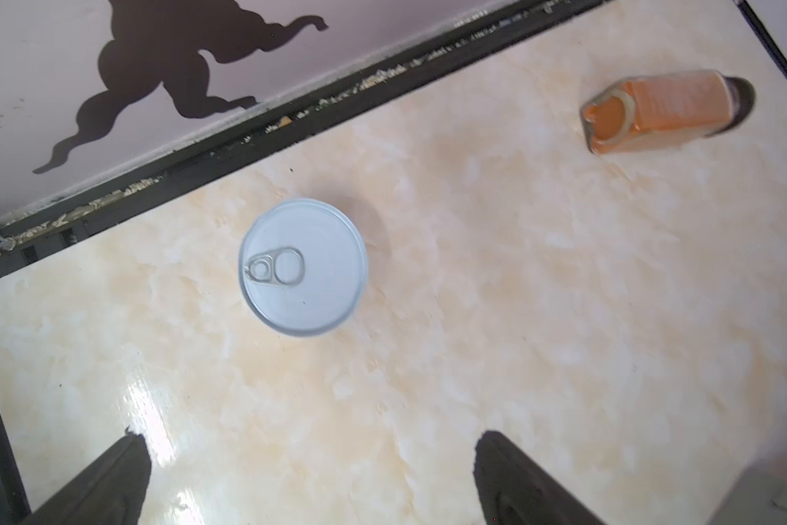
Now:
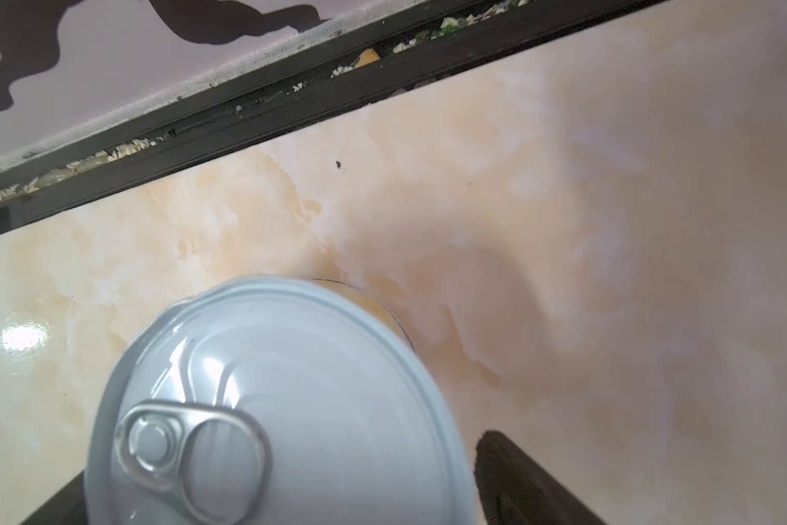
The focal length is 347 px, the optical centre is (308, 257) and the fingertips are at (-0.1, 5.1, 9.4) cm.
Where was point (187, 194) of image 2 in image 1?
[214, 194]
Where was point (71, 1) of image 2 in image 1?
[132, 101]
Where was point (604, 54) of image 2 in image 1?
[390, 114]
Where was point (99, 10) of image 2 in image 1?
[143, 105]
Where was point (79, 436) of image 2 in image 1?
[170, 341]
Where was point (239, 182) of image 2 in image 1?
[242, 184]
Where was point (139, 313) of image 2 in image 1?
[198, 261]
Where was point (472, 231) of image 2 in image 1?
[353, 190]
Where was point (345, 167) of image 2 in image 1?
[294, 170]
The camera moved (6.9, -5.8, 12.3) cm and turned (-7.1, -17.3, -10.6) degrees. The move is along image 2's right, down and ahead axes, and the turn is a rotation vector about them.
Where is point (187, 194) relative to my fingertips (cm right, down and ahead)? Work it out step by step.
In image 1: (214, 194)
Lens distortion: small
With the camera's turn undone = (214, 194) rotated by (7.1, 17.3, 10.6) degrees = (336, 144)
Parallax in x = 336 - 187 = 149 px
Pixels from centre = 336 - 308 = 28 px
Depth = (focal length * move right - pixels from centre * move ahead) / parallax = (347 * 6.9 - 28 * 12.3) / 149 = (2394.3 - 344.4) / 149 = 2049.9 / 149 = 13.8 cm
Right of the camera = (x - centre x) * depth / focal length = (187 - 308) * 13.8 / 347 = -4.8 cm
Down from the camera = (y - centre y) * depth / focal length = (194 - 257) * 13.8 / 347 = -2.5 cm
Offset = (right, down, depth) - fingertips = (-4.8, -2.5, 13.8) - (-0.1, 5.1, 9.4) = (-4.7, -7.6, 4.4) cm
Would the fingertips close on that exact spot? no
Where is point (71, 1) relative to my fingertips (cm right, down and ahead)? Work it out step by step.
In image 1: (132, 101)
Lens distortion: small
With the camera's turn undone = (132, 101) rotated by (7.1, 17.3, 10.6) degrees = (275, 43)
Parallax in x = 275 - 71 = 204 px
Pixels from centre = 275 - 308 = -33 px
Depth = (focal length * move right - pixels from centre * move ahead) / parallax = (347 * 6.9 - (-33) * 12.3) / 204 = (2394.3 - (-405.9)) / 204 = 2800.2 / 204 = 13.7 cm
Right of the camera ~ -9.4 cm
Down from the camera ~ -9.5 cm
Offset = (right, down, depth) - fingertips = (-9.4, -9.5, 13.7) - (-0.1, 5.1, 9.4) = (-9.3, -14.6, 4.3) cm
Would the fingertips close on that exact spot? no
